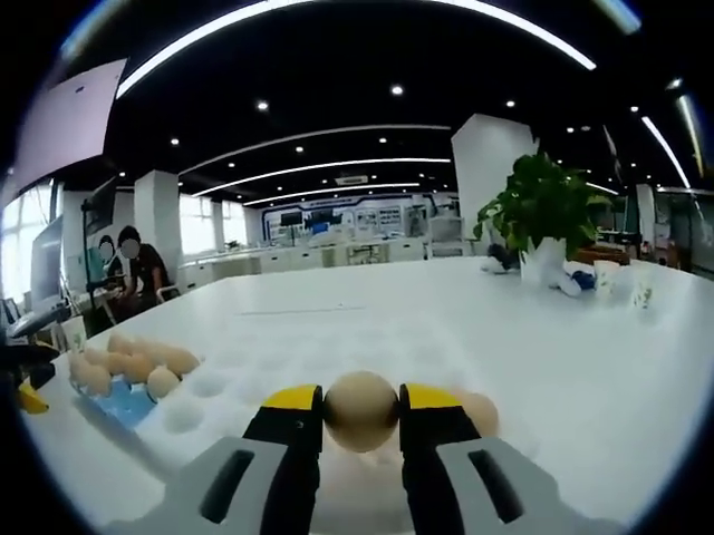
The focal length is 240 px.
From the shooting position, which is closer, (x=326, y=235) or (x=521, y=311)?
(x=521, y=311)

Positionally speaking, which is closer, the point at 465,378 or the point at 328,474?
the point at 328,474

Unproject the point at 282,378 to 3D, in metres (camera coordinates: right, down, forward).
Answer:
(-0.076, 0.099, 0.206)

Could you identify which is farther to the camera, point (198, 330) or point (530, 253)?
point (530, 253)

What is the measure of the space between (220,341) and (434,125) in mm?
4514

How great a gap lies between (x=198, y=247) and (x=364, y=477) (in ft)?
20.037

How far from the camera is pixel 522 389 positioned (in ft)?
0.569

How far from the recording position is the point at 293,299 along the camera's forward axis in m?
0.593

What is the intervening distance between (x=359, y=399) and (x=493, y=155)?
3643 millimetres

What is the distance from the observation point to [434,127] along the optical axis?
3.480 metres

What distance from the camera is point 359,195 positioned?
18.057 ft

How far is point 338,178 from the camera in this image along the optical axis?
537.4cm

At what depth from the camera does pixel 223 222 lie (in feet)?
17.363

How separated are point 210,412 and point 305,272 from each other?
0.903m

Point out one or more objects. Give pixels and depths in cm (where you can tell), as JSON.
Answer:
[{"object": "dark ceiling", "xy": [368, 45]}, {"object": "bright windows", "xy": [201, 240]}, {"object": "leafy potted plant", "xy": [540, 201], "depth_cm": 39.3}, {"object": "broad white table", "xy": [580, 368]}, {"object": "white tray", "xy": [240, 373], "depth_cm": 20.5}, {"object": "egg", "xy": [360, 410], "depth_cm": 9.4}]

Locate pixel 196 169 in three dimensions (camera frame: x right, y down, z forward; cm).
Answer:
(-351.5, -229.0, 377.4)

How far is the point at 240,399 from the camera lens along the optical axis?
16.4 cm

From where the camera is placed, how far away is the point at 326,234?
3.021 m
